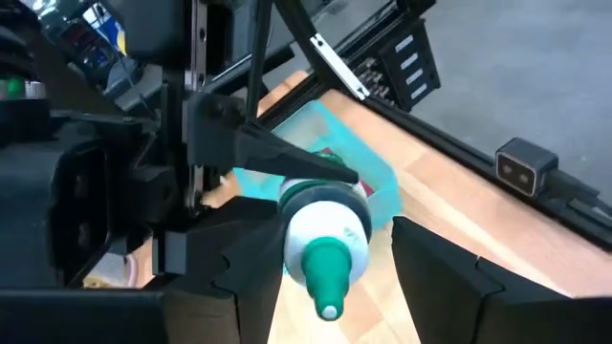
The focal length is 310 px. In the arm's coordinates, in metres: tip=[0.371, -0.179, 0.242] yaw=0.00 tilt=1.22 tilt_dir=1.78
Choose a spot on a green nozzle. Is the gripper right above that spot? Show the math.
Green nozzle: at (326, 272)
Spot straight below the gripper: (337, 229)
Gap right in the image ≈ 0.002 m
Gap up in the image ≈ -0.024 m
Image right, in the arm's axes = (cos(yaw), sin(yaw)) = (cos(0.00), sin(0.00)) = (1.000, 0.000)
Image up, in the arm's axes = (-sin(yaw), cos(yaw)) = (0.000, 1.000)
Move = gap right · image right + gap up · image up = 0.002 · (1.000, 0.000) + (-0.024) · (0.000, 1.000) = (0.002, -0.024) m
Goal = tip + move = (0.371, -0.179) + (0.002, -0.024) = (0.373, -0.203) m
Length of the move = √(0.002² + (-0.024)²) = 0.024 m
Lined up (within 0.02 m)? 0.024 ≥ 0.02, so no
